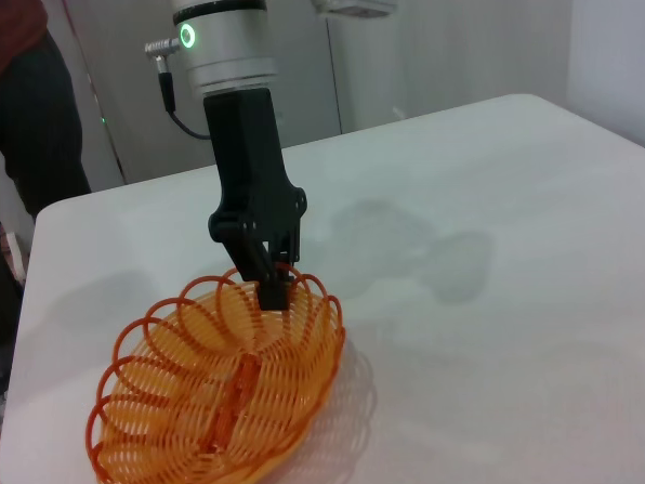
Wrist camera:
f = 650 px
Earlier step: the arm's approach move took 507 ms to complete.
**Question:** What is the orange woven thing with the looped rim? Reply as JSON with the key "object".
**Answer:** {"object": "basket"}

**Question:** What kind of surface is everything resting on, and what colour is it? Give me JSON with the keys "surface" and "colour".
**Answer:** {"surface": "table", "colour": "white"}

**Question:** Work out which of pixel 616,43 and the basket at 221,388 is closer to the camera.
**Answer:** the basket at 221,388

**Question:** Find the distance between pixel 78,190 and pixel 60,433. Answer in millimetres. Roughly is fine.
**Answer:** 1040 mm

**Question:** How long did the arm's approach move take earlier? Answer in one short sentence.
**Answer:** The approach move took 507 ms.

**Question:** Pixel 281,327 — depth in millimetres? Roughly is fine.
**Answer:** 446 mm

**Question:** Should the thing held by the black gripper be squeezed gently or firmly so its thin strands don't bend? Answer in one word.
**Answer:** Gently

